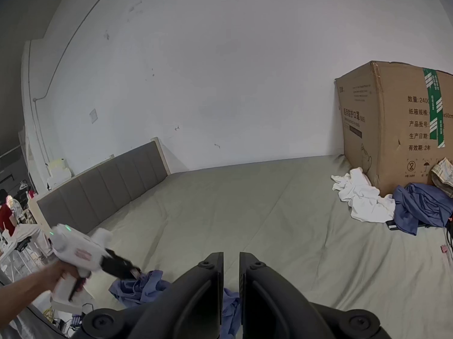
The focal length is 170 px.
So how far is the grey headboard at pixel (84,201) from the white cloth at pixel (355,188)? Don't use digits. one hundred forty-four centimetres
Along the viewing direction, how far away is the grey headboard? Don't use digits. eighty-four centimetres
